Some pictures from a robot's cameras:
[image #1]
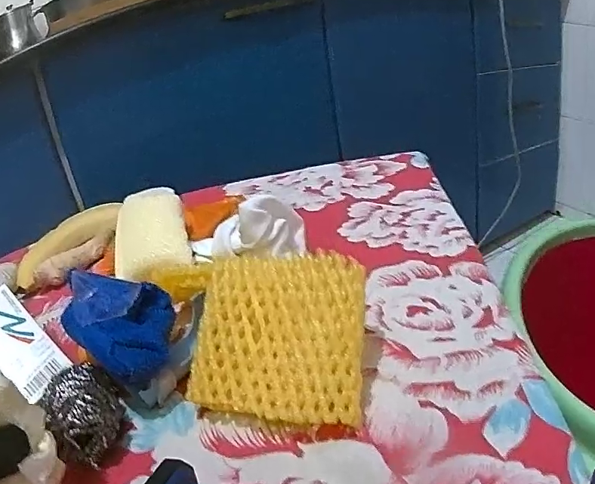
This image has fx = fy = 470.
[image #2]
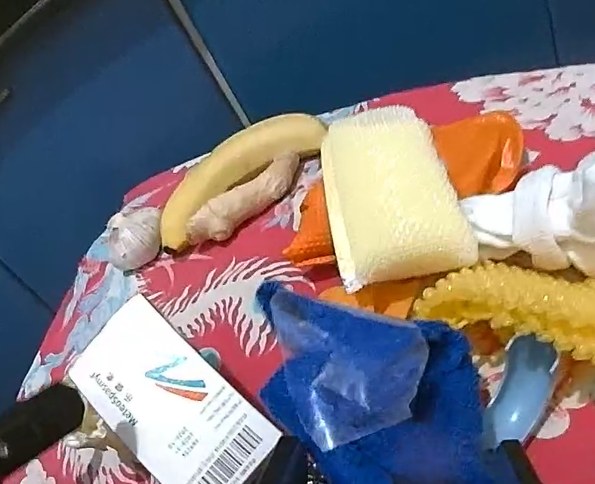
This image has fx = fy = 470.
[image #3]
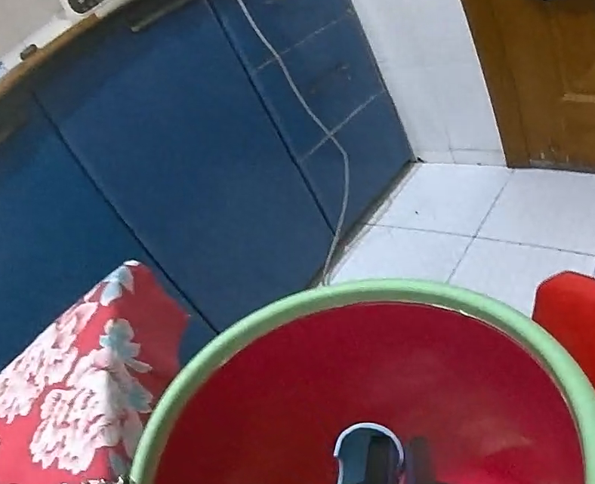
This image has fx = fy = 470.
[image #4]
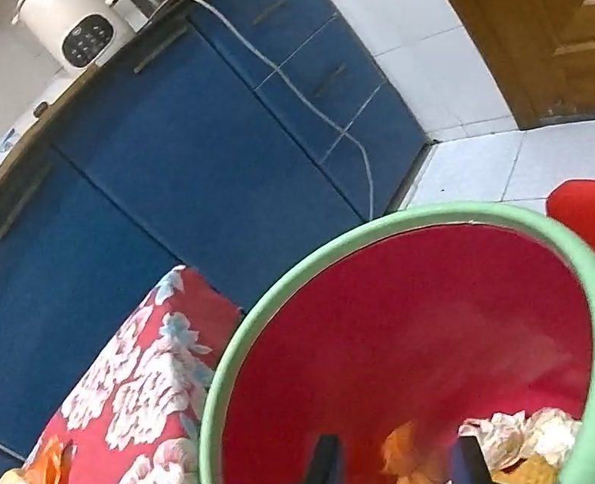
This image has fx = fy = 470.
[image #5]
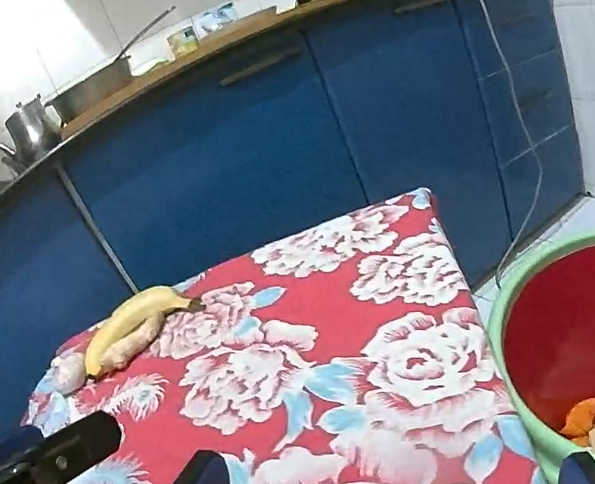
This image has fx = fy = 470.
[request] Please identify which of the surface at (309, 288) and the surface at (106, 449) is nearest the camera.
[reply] The surface at (106, 449).
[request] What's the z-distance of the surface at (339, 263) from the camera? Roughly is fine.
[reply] 450 mm.
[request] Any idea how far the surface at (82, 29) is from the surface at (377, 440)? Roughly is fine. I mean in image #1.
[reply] 652 mm.
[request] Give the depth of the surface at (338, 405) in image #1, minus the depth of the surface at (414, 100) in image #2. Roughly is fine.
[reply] -153 mm.
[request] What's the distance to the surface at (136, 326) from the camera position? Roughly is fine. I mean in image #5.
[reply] 523 mm.
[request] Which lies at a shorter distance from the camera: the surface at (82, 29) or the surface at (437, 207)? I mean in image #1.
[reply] The surface at (437, 207).
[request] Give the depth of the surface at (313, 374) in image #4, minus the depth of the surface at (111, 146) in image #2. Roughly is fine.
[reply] -216 mm.
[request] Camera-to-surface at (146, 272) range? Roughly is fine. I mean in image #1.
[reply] 302 mm.
